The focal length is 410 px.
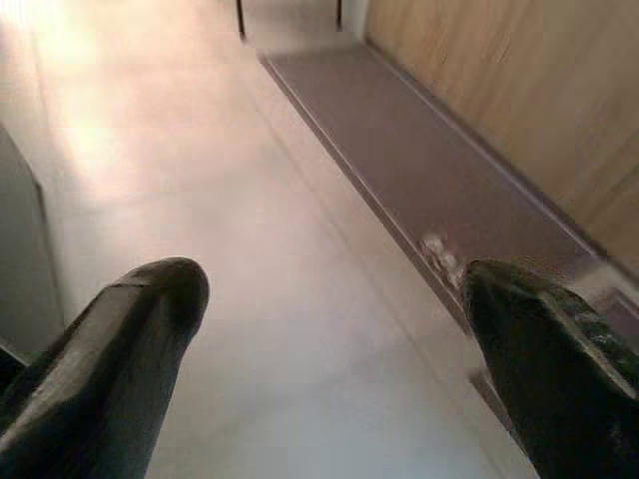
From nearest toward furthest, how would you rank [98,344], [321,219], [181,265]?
[98,344], [181,265], [321,219]

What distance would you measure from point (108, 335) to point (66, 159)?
1.083m

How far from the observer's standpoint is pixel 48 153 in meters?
0.971

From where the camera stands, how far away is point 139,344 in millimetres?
67

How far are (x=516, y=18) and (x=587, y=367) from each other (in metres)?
1.070

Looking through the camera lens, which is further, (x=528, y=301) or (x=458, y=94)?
(x=458, y=94)

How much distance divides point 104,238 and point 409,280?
2.108 feet

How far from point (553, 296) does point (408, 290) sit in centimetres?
77.5

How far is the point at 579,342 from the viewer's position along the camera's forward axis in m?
0.064

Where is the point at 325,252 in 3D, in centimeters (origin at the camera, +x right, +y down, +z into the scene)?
(1.3, 3.8, 85.8)

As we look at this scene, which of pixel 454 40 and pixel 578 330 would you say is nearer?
pixel 578 330

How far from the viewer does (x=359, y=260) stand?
85.1cm

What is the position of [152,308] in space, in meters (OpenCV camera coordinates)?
(-0.030, 0.013, 0.073)

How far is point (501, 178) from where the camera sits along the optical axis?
3.289 feet

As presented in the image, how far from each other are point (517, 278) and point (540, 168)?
3.419ft

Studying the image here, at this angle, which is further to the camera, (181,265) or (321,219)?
(321,219)

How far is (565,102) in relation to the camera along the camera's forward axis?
877 millimetres

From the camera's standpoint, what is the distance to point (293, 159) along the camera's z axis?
99.1 cm

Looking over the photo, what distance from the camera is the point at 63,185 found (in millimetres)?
912

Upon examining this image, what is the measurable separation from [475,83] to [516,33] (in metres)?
0.175

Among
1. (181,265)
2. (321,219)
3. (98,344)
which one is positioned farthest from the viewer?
(321,219)

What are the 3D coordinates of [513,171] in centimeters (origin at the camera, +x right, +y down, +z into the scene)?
(49.3, -16.3, 102.7)

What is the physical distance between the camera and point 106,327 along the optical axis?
0.065 metres
